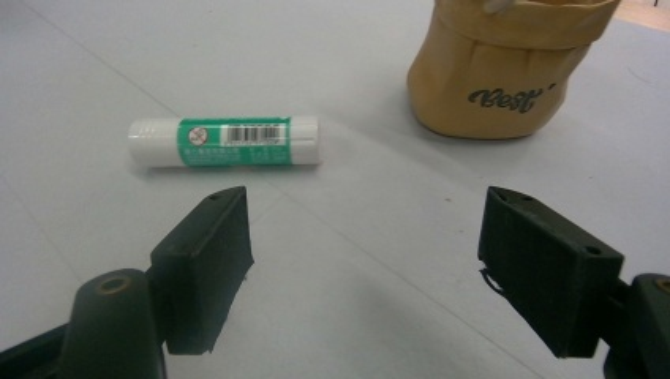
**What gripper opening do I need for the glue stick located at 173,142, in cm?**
2.3 cm.

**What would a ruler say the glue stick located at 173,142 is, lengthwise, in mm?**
95 mm.

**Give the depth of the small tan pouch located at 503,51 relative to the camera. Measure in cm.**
15.3 cm.

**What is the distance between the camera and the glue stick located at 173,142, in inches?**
6.8 in.

